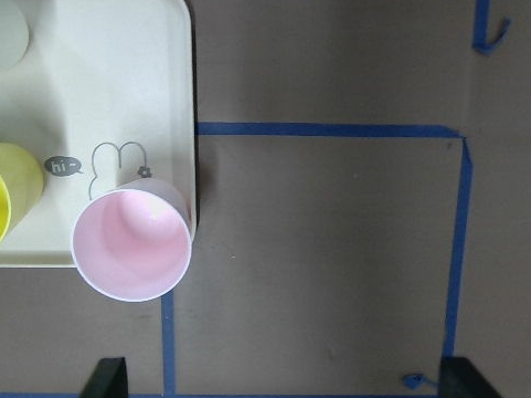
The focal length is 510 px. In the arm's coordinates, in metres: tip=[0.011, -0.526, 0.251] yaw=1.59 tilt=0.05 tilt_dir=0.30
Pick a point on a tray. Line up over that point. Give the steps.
Tray: pixel (104, 75)
Going straight down, the gripper lands at: (260, 203)
Gap right in the image ≈ -0.117 m
Gap up in the image ≈ 0.102 m
Image right, in the arm's axes = (cos(yaw), sin(yaw)) = (cos(1.59), sin(1.59)) = (-0.019, 1.000)
Image up, in the arm's axes = (-sin(yaw), cos(yaw)) = (-1.000, -0.019)
Move = gap right × image right + gap up × image up = -0.117 × (-0.019, 1.000) + 0.102 × (-1.000, -0.019) = (-0.100, -0.119) m
Target = tip + move = (0.011, -0.526) + (-0.100, -0.119) = (-0.089, -0.645) m
Length of the move = √((-0.100)² + (-0.119)²) = 0.155 m
Lined up before the move (within 0.02 m)? 0.155 ≥ 0.02, so no
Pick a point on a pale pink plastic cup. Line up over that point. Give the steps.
Pale pink plastic cup: pixel (130, 247)
Going straight down, the gripper lands at: (260, 203)
Gap right in the image ≈ -0.103 m
Gap up in the image ≈ -0.029 m
Image right, in the arm's axes = (cos(yaw), sin(yaw)) = (cos(1.59), sin(1.59)) = (-0.019, 1.000)
Image up, in the arm's axes = (-sin(yaw), cos(yaw)) = (-1.000, -0.019)
Move = gap right × image right + gap up × image up = -0.103 × (-0.019, 1.000) + (-0.029) × (-1.000, -0.019) = (0.031, -0.102) m
Target = tip + move = (0.011, -0.526) + (0.031, -0.102) = (0.042, -0.628) m
Length of the move = √(0.031² + (-0.102)²) = 0.107 m
Lined up before the move (within 0.02 m)? 0.107 ≥ 0.02, so no
